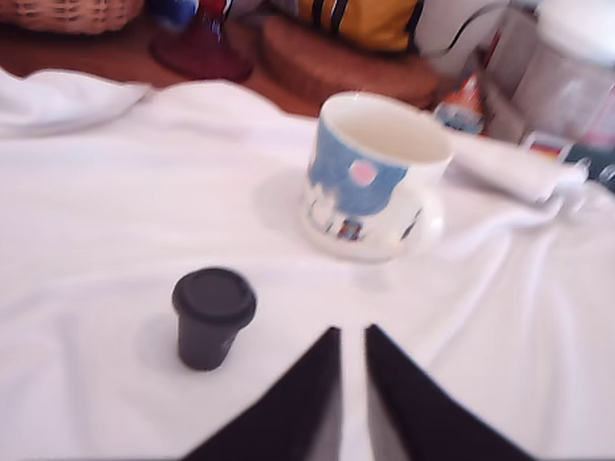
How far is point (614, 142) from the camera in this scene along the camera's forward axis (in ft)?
1.714

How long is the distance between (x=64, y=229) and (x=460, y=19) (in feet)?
1.757

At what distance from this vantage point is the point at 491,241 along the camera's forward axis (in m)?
0.432

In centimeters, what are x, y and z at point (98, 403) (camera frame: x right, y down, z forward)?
(-8.8, 7.3, 26.1)

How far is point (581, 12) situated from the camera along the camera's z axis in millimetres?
481

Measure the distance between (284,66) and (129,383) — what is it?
378 millimetres

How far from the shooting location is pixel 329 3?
60.1 cm

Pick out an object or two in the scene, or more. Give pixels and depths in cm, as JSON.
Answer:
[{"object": "grey coffee capsule", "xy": [212, 315], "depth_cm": 26.3}, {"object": "blue coffee cup", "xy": [370, 174], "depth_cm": 32.7}, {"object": "white cloth", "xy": [57, 221], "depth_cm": 33.6}]

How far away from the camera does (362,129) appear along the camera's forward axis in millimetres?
381

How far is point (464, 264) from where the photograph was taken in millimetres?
400

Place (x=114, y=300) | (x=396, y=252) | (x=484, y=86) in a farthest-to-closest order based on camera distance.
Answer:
1. (x=484, y=86)
2. (x=396, y=252)
3. (x=114, y=300)

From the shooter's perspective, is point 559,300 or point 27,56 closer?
point 559,300

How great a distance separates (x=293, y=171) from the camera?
17.24 inches

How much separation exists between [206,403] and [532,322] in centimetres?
20.8

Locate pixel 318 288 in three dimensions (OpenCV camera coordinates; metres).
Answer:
(0.007, 0.033, 0.348)

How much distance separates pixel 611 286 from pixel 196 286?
0.310m

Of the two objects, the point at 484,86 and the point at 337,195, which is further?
the point at 484,86

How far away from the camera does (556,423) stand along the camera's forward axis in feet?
1.032
